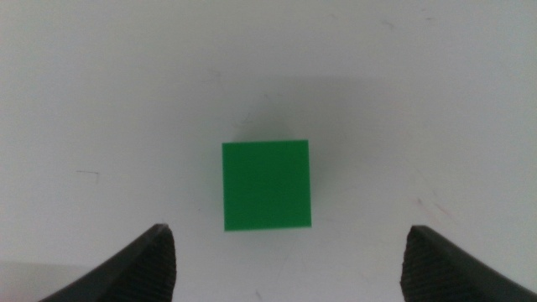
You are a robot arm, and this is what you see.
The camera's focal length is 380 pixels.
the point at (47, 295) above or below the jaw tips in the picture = Below.
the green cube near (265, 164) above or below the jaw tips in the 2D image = Above.
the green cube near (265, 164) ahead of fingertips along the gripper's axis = 10.5 centimetres.
